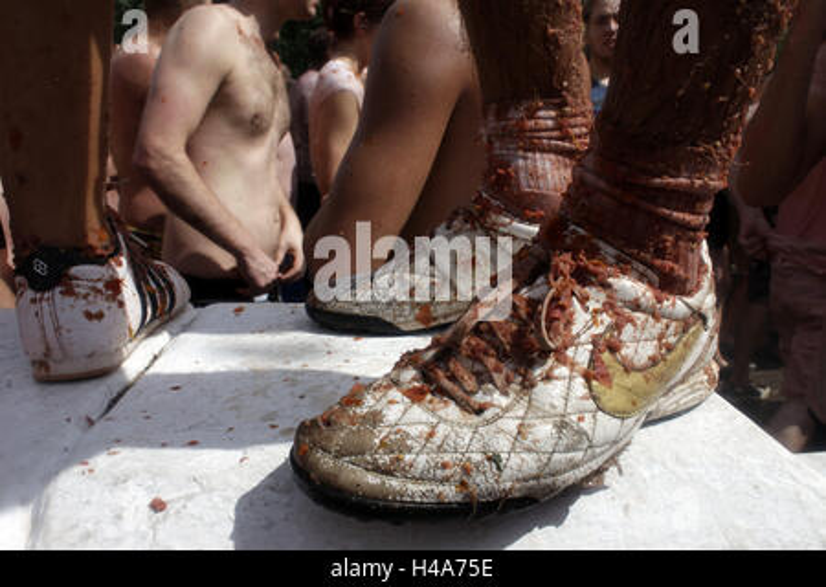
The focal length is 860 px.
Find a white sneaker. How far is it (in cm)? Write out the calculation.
Location: (428, 277)
Edge pixels: (327, 327), (538, 224)
Span in the image = sqrt((538 - 327)**2 + (327 - 224)**2) = 235 px
Real span ~ 19.3 cm
Depth = focal length * real span / span in the image = 860 * 19.3 / 235 = 70.6 cm
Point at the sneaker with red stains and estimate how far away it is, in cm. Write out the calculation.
Location: (518, 393)
Edge pixels: (305, 488), (713, 305)
Span in the image = sqrt((713 - 305)**2 + (488 - 305)**2) = 447 px
Real span ~ 25.2 cm
Depth = focal length * real span / span in the image = 860 * 25.2 / 447 = 48.5 cm
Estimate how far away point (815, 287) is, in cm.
101.2
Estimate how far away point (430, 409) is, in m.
0.477
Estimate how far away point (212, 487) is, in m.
0.492
